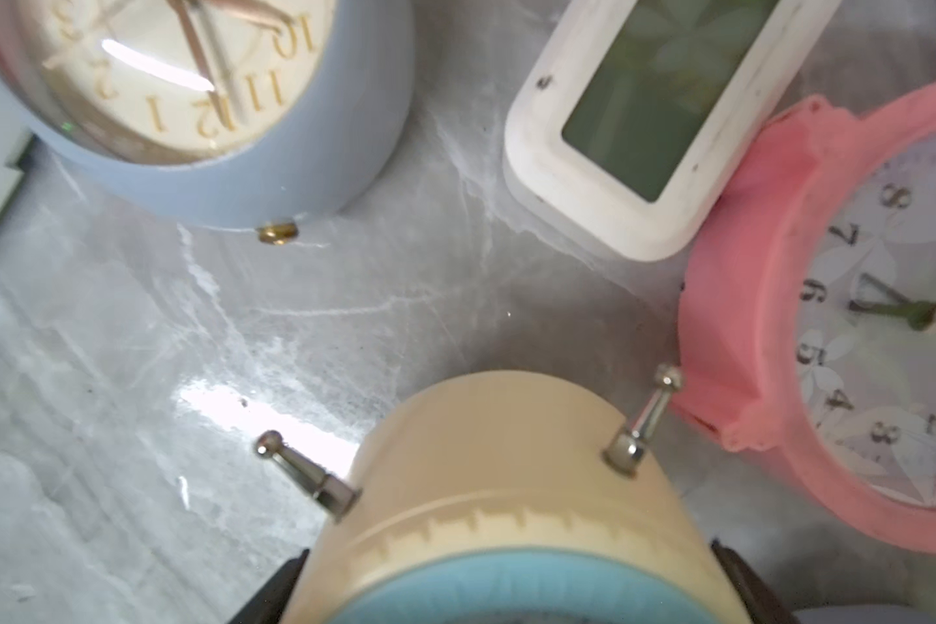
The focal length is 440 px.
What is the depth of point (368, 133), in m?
0.104
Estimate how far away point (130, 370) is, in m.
0.140
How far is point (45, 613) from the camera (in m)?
0.148
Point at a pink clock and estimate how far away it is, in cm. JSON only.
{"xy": [896, 325], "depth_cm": 11.4}
